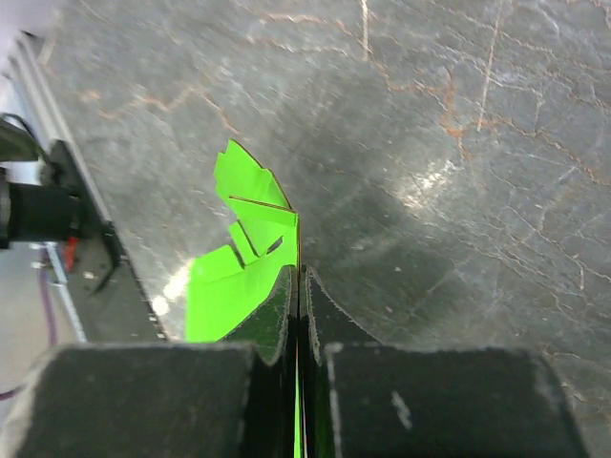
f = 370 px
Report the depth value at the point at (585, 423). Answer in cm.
17.9 centimeters.

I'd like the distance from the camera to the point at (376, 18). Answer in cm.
24.2 centimeters.

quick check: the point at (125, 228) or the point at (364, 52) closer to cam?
The point at (364, 52).

